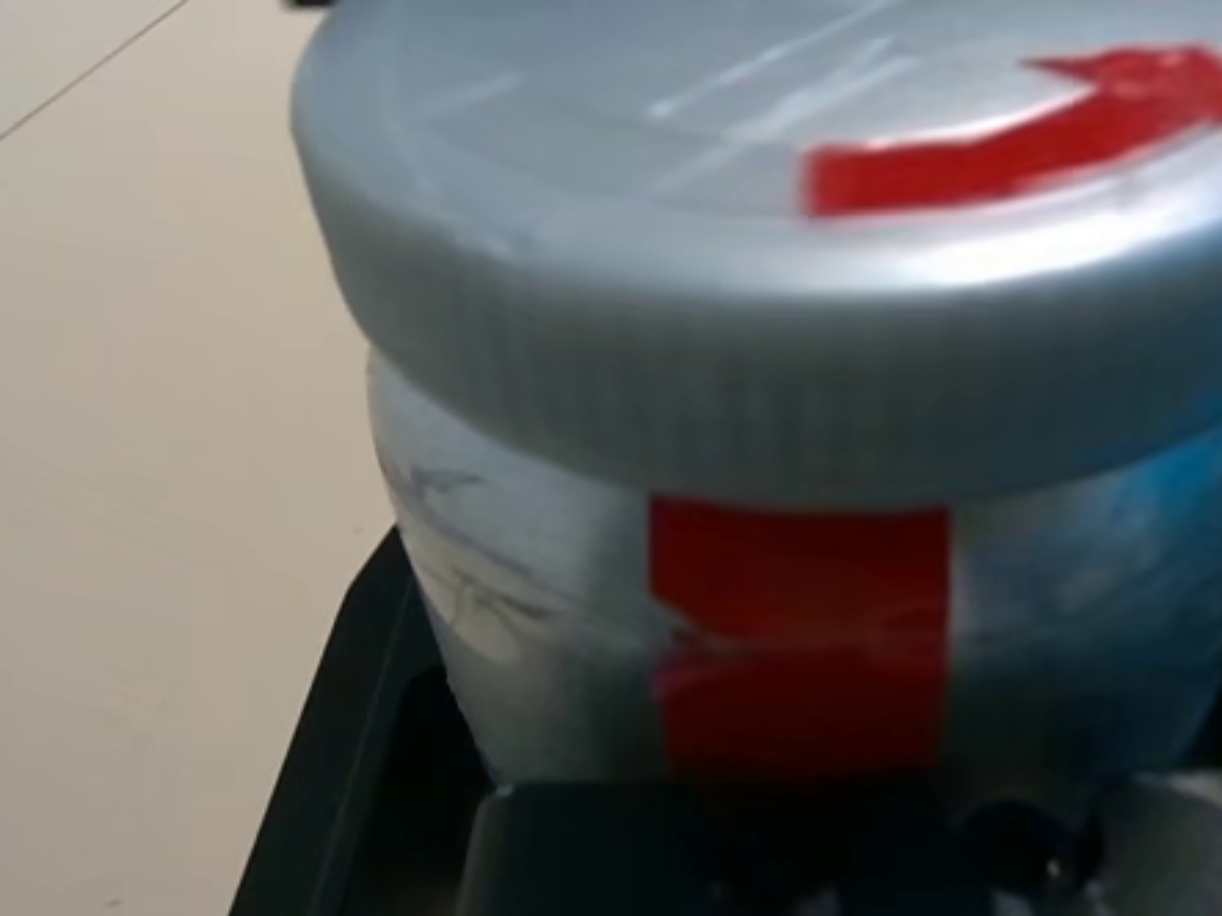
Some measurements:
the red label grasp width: 15 mm
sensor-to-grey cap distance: 65 mm
